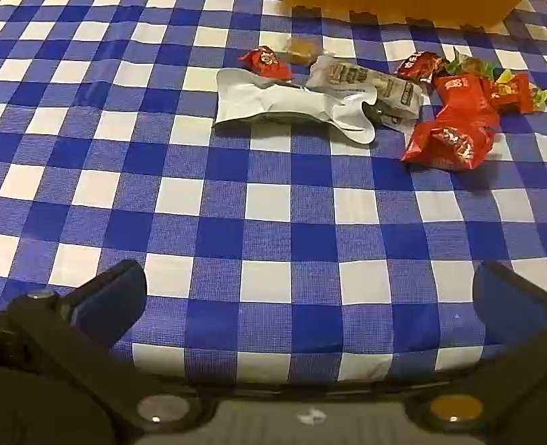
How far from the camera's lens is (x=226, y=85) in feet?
1.161

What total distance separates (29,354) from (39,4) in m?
0.454

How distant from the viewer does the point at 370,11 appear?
43.6cm

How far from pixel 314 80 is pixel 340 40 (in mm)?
89

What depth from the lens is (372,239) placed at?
11.75 inches

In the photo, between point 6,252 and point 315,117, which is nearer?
point 6,252

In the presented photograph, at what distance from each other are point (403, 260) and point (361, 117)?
0.341ft

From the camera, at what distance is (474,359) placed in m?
0.263

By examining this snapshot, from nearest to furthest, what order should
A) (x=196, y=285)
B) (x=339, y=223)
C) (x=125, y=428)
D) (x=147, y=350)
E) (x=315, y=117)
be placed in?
(x=125, y=428)
(x=147, y=350)
(x=196, y=285)
(x=339, y=223)
(x=315, y=117)

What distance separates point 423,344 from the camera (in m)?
0.262

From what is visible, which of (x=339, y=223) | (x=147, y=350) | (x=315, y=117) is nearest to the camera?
(x=147, y=350)

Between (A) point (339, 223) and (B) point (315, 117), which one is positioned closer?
(A) point (339, 223)

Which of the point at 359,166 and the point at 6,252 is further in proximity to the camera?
the point at 359,166

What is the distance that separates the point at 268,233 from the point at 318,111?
0.310 feet

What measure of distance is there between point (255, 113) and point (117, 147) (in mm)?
98

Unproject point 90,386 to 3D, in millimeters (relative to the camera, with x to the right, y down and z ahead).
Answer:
(-27, 25, 68)

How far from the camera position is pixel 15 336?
0.266ft

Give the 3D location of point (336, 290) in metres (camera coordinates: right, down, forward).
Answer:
(0.035, 0.039, 0.278)

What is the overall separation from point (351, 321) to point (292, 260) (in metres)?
0.049

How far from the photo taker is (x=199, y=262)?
28.4 cm

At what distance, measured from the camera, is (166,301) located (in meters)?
0.269

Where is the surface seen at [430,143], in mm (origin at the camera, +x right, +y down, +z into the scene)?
(104, -51, 318)

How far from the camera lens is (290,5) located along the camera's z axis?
439 mm
